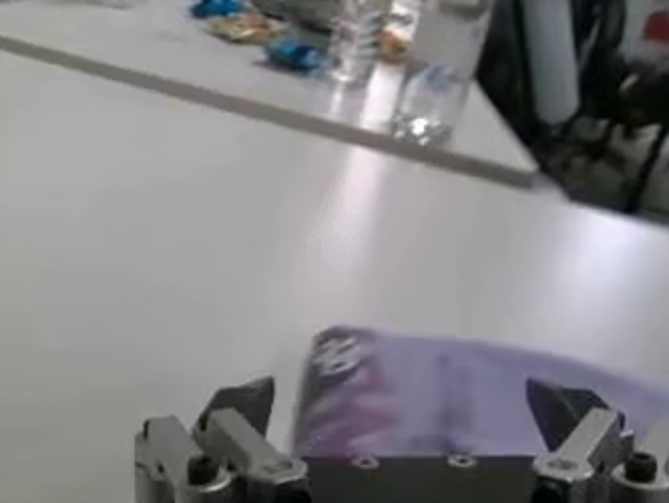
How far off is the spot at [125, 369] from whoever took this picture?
From the lens, the spot at [125, 369] is about 26.2 cm away.
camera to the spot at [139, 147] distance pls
From the viewpoint of this photo, the spot at [139, 147] is 45.6 cm away.
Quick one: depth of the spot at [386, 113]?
From the viewpoint of this photo, the spot at [386, 113] is 70.3 cm away.
